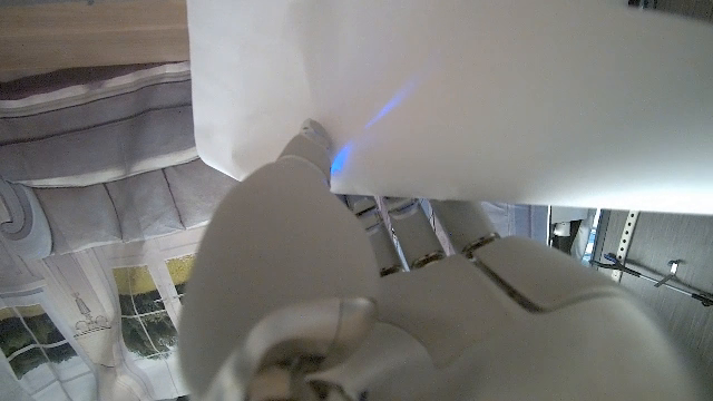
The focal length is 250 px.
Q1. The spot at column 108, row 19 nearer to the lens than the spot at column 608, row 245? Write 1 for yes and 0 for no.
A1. 1

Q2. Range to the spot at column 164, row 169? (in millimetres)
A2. 600 mm

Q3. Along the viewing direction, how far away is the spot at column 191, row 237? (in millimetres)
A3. 648 mm

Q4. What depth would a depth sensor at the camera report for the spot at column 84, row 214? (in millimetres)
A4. 654 mm

